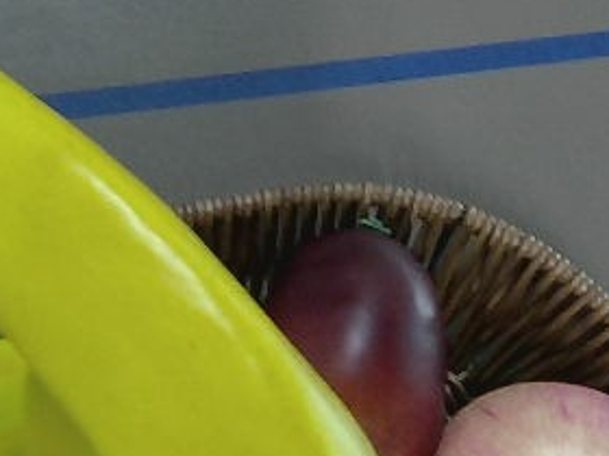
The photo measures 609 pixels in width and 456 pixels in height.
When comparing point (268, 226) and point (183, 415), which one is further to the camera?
point (268, 226)

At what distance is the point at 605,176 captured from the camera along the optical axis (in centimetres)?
37.6

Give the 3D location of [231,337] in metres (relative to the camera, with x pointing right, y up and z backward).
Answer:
(-0.010, -0.014, -0.132)

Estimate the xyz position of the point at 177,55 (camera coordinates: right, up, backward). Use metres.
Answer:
(-0.046, 0.063, -0.360)

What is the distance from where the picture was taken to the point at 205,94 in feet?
1.178

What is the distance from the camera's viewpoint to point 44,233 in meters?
0.132

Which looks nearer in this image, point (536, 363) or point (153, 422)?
point (153, 422)

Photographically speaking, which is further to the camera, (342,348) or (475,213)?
(475,213)

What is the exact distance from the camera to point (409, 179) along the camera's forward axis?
36.5 centimetres

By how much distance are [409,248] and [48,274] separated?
208 millimetres

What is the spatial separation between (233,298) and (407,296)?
0.509ft

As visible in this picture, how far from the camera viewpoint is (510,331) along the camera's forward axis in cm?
33.6

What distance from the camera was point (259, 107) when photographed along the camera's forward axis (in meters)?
0.361

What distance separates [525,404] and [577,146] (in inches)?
5.11

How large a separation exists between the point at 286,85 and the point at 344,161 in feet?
0.115

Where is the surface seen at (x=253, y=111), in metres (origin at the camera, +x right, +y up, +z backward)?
(-0.018, 0.042, -0.360)

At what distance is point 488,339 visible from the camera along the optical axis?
13.38 inches

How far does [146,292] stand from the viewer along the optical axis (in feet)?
0.430

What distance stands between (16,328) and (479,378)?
9.15 inches

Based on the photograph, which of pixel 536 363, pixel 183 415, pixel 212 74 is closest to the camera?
pixel 183 415

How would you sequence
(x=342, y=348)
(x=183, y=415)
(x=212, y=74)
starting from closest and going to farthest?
(x=183, y=415) < (x=342, y=348) < (x=212, y=74)

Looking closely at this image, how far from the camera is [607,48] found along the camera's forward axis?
0.386 m
